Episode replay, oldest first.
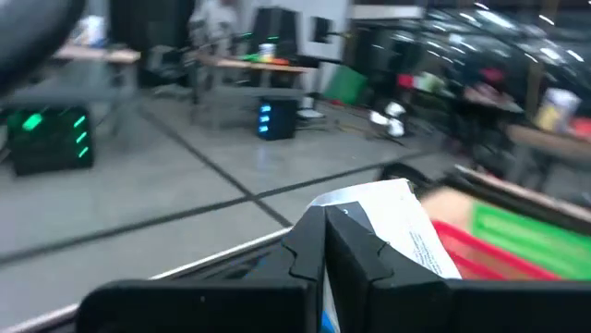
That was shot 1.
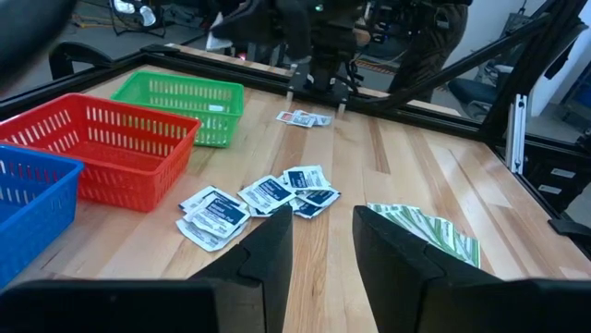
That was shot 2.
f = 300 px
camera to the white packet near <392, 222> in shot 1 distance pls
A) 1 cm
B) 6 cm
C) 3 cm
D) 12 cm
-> D) 12 cm
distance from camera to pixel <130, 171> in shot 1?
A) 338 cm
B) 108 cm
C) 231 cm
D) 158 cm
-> C) 231 cm
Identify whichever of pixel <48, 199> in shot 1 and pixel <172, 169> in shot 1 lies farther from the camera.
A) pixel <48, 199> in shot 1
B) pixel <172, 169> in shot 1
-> B) pixel <172, 169> in shot 1
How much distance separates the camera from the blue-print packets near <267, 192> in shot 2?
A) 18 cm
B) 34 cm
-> B) 34 cm
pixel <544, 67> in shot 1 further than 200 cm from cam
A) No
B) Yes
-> B) Yes
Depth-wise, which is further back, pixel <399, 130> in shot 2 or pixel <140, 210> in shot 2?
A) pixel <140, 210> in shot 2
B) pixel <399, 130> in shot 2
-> B) pixel <399, 130> in shot 2
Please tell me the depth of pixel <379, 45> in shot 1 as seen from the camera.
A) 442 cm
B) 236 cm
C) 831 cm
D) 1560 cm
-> A) 442 cm
